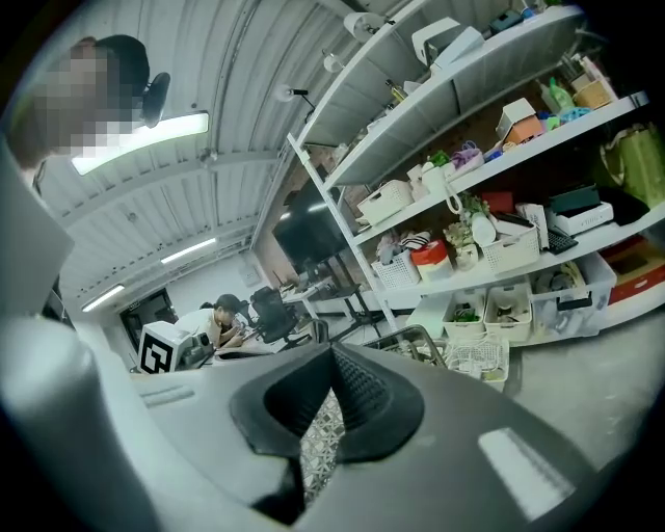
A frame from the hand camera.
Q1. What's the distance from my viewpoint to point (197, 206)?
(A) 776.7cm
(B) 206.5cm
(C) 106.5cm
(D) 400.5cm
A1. B

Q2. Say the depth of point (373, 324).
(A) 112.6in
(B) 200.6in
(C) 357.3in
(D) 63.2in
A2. D

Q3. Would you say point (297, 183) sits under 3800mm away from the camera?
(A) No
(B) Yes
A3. B

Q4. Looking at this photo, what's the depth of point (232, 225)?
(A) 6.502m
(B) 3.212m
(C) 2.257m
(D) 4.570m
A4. B

